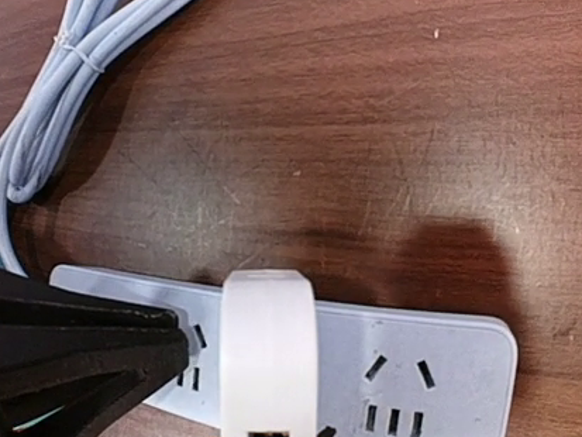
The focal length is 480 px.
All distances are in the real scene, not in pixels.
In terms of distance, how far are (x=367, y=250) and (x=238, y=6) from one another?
0.378 feet

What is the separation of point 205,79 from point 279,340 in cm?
14.3

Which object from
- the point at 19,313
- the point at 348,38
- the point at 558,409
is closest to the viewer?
the point at 19,313

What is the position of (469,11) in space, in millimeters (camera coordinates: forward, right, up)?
(154, 66, 74)

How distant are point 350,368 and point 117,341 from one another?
6.3 centimetres

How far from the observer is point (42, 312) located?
115mm

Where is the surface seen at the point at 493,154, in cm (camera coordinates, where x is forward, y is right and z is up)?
(14.8, 6.7, 2.1)

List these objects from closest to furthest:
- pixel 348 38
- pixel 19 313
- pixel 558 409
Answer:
pixel 19 313 < pixel 558 409 < pixel 348 38

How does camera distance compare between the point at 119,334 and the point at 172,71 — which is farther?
the point at 172,71

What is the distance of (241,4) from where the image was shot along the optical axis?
189 mm

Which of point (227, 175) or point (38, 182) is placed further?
point (38, 182)

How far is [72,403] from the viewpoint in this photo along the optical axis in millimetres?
123

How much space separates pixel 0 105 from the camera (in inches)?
9.79

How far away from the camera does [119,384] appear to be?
0.127 metres

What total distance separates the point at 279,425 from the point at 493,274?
9.8 centimetres

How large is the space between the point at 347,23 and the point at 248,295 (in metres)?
0.128

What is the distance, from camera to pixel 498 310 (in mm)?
143

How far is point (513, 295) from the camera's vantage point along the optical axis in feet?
0.464

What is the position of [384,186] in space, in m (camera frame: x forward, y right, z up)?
(0.161, 0.032, 0.011)

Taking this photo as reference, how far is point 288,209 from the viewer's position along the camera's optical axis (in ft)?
0.568

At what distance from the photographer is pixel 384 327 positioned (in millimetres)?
126

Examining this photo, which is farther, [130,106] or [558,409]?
[130,106]

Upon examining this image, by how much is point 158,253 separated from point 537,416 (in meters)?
0.156
